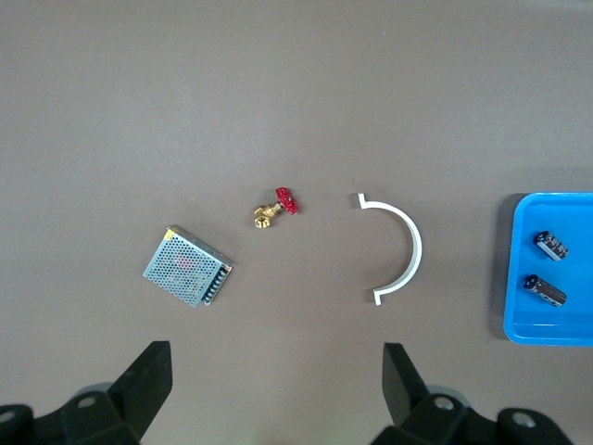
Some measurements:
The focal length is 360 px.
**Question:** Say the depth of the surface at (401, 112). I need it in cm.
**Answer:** 60 cm

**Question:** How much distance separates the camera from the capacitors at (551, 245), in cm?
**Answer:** 59 cm

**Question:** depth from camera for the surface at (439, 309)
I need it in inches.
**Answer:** 26 in

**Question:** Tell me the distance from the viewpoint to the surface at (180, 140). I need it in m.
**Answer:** 0.62 m

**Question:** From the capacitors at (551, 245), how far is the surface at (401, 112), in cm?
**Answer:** 33 cm

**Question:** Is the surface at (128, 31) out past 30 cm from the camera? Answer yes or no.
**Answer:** Yes

